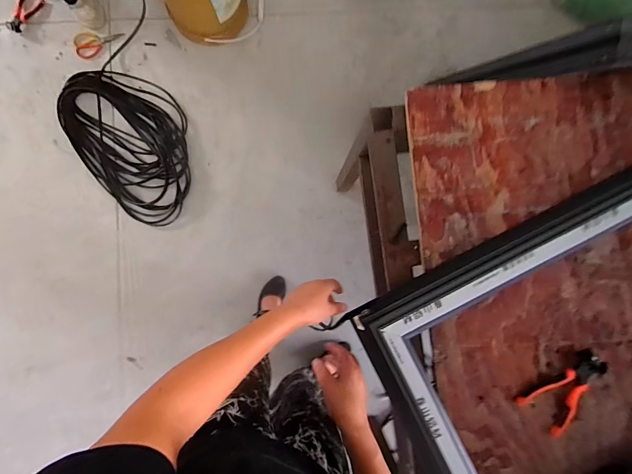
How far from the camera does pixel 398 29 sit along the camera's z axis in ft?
4.76

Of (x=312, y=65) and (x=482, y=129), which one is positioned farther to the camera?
(x=312, y=65)

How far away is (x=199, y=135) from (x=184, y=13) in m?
0.41

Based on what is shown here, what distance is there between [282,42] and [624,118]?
116.8cm

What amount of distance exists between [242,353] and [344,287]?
866 mm

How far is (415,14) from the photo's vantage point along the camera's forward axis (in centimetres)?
144.9

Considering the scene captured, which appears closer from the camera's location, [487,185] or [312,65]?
[487,185]

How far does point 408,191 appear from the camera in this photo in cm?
66.3

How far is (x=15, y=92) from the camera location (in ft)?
4.38

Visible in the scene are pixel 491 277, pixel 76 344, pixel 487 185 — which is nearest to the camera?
pixel 491 277

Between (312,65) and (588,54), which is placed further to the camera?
(312,65)

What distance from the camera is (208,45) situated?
4.549 feet

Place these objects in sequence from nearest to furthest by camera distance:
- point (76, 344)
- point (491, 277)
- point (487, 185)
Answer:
point (491, 277), point (487, 185), point (76, 344)

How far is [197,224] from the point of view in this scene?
136.8cm

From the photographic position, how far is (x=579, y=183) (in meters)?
0.67

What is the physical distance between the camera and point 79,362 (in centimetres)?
130.7

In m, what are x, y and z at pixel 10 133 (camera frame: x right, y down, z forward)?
(-1.189, -0.404, 1.345)

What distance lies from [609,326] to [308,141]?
109.3cm

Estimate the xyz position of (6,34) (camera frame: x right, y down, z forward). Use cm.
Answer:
(-120.5, -78.9, 134.5)

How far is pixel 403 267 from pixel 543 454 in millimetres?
422

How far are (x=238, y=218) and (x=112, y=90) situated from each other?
2.245ft

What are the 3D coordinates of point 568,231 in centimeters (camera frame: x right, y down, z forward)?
(43.1, -1.0, 59.0)

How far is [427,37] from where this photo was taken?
1450mm
